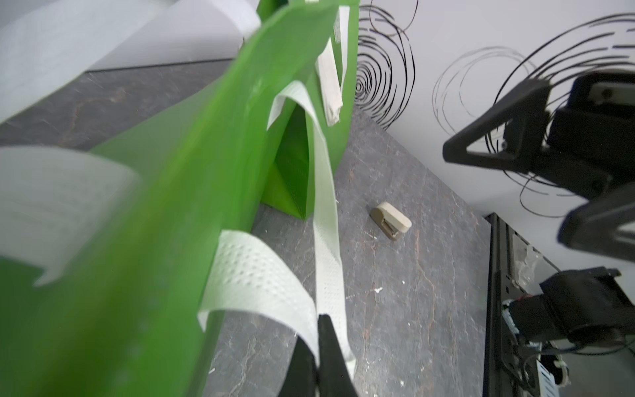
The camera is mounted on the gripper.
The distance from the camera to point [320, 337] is 3.1 inches.
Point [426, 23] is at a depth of 20.7 inches.
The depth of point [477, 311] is 15.3 inches.
